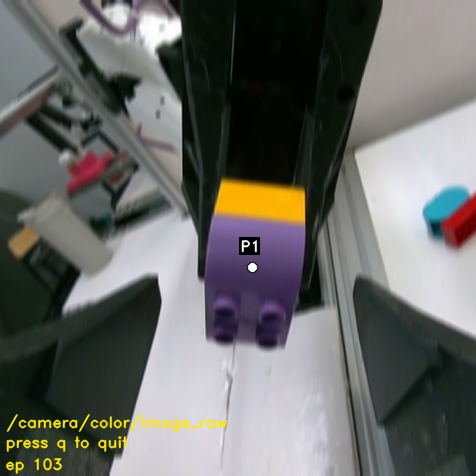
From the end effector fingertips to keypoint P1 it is 2.4 centimeters.
